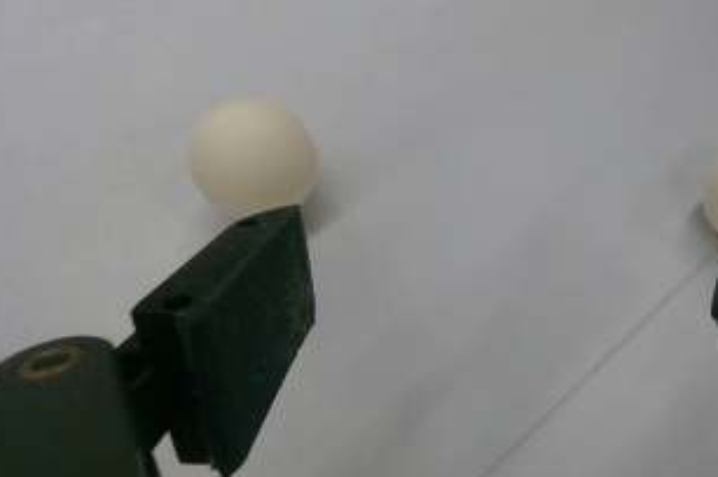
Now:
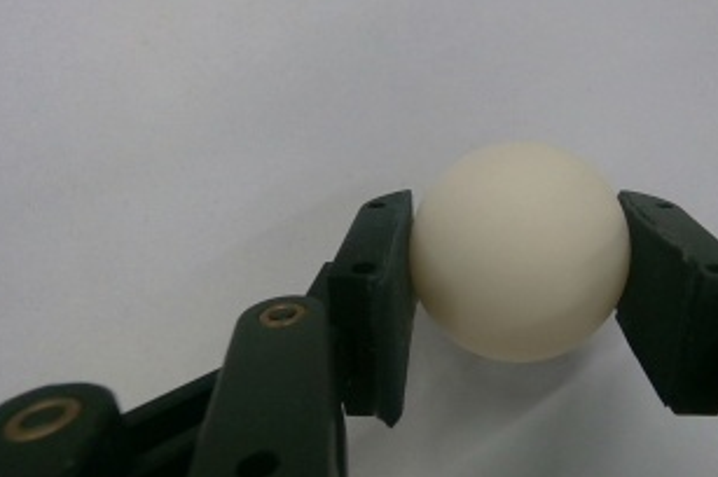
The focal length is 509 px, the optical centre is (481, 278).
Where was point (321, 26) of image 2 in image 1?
[145, 66]
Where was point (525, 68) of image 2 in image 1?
[281, 73]
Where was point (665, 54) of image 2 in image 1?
[378, 54]
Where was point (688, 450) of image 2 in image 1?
[378, 273]
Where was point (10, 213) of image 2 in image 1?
out of view
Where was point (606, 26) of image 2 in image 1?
[339, 43]
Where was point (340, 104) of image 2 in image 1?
[155, 108]
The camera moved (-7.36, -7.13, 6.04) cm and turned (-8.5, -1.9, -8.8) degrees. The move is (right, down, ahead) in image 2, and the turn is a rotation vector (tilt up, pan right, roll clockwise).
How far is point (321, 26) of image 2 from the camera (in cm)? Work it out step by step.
Match in image 1: (145, 66)
Lens distortion: small
Corrected for the turn = (145, 66) rotated by (8.5, 1.9, 8.8) degrees = (186, -76)
Shift in x = 186 − 321 = -135 px
Pixels from centre = 186 − 481 = -295 px
Depth = (focal length × move right − pixels from centre × move ahead) ÷ shift = (509 × (-7.36) − (-295) × 6.04) ÷ (-135) = (-3746.24 − (-1781.8)) ÷ (-135) = -1964.44 ÷ (-135) = 14.6 cm
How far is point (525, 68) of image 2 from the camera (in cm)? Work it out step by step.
Match in image 1: (281, 73)
Lens distortion: small
Corrected for the turn = (281, 73) rotated by (8.5, 1.9, 8.8) degrees = (327, -48)
Shift in x = 327 − 525 = -198 px
Pixels from centre = 327 − 481 = -154 px
Depth = (focal length × move right − pixels from centre × move ahead) ÷ shift = (509 × (-7.36) − (-154) × 6.04) ÷ (-198) = (-3746.24 − (-930.16)) ÷ (-198) = -2816.08 ÷ (-198) = 14.2 cm
